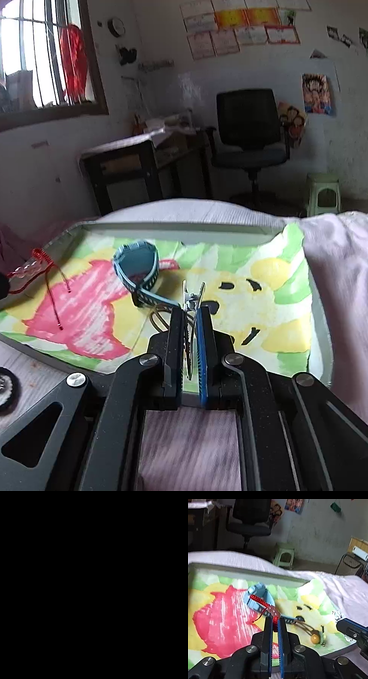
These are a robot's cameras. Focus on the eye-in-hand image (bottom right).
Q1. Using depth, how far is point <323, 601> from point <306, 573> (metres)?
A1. That's roughly 0.302 m.

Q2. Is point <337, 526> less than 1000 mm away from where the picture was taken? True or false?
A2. false

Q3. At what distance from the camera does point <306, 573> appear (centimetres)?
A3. About 65.0 cm.

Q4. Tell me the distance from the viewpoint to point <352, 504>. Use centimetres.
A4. About 200.4 cm.

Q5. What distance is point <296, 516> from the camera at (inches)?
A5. Depth: 77.3 in.

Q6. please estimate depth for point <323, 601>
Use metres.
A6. I'd say 0.367 m.

